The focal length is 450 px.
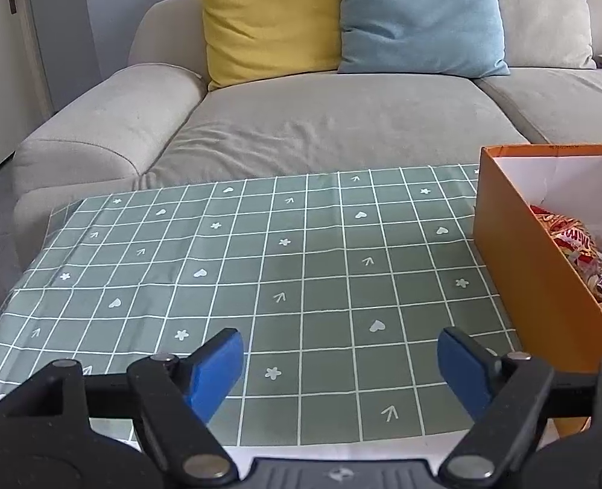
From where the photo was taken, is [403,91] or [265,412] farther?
[403,91]

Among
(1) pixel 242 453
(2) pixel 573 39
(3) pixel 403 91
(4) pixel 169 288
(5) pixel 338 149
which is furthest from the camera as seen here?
(2) pixel 573 39

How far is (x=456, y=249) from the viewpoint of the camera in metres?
0.49

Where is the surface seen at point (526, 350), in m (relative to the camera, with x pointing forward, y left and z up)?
(0.358, -0.199, -0.097)

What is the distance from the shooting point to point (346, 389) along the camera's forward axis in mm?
360

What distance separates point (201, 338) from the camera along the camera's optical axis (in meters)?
0.42

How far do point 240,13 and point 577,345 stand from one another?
115.0 cm

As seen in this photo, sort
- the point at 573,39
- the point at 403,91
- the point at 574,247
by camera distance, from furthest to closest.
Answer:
1. the point at 573,39
2. the point at 403,91
3. the point at 574,247

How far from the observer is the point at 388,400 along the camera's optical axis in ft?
1.13

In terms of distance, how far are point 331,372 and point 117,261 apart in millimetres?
322

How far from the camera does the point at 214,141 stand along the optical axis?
2.717 feet

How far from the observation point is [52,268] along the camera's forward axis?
54.9cm

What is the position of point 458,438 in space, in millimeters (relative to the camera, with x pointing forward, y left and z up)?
(305, -117, -148)

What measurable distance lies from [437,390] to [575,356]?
0.12 metres

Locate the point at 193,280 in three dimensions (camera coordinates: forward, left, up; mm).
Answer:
(500, 122, -40)

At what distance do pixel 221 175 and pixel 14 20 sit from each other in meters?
2.61

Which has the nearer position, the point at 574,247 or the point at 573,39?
the point at 574,247

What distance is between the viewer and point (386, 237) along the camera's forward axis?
20.84 inches

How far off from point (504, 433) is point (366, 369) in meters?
0.32

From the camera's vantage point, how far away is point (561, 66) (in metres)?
1.08

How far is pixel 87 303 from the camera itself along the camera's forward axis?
0.48m

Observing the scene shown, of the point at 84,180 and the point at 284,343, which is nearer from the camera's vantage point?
the point at 284,343

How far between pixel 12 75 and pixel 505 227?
9.641 ft
